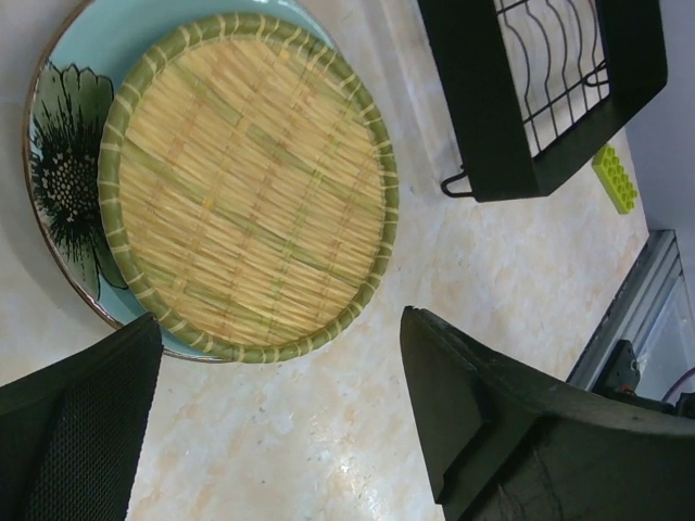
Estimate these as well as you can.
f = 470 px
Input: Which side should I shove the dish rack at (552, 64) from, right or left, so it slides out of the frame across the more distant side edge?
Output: right
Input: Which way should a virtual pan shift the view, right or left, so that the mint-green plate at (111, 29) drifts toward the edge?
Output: right
